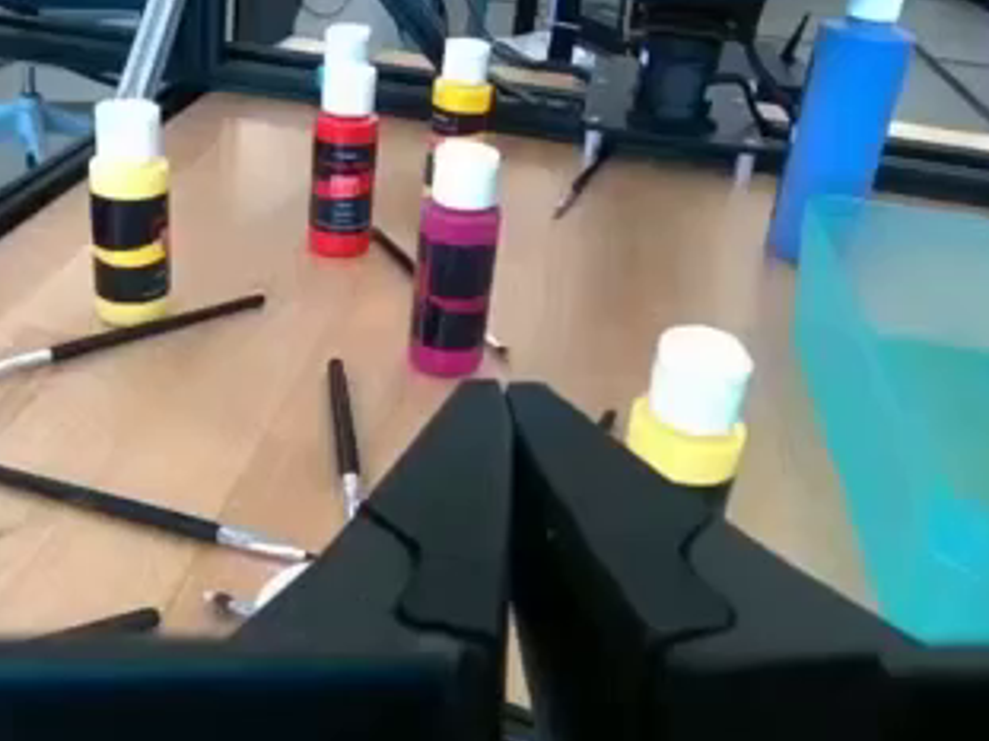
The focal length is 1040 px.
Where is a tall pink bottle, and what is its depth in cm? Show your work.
Location: (459, 221)
Endpoints: (442, 376), (472, 140)
Size in the image = √((472 - 442)² + (376 - 140)²) = 238 px
Actual size ≈ 10.5 cm
Distance from the camera = focal length × actual size / size in the image = 1040 × 10.5 / 238 = 45.9 cm
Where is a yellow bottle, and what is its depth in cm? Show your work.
Location: (125, 173)
Endpoints: (126, 99), (133, 322)
Size in the image = √((133 - 126)² + (322 - 99)²) = 223 px
Actual size ≈ 10.0 cm
Distance from the camera = focal length × actual size / size in the image = 1040 × 10.0 / 223 = 46.6 cm
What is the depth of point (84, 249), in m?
0.54
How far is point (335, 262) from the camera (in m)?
0.55
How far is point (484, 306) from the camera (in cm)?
45.0
